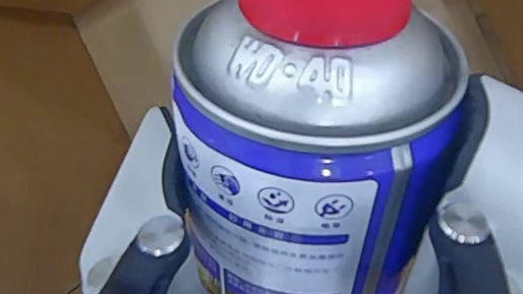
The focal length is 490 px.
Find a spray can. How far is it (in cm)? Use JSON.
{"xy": [320, 93], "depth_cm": 8.6}
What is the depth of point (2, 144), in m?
0.211
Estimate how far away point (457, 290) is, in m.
0.074
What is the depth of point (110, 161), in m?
0.276
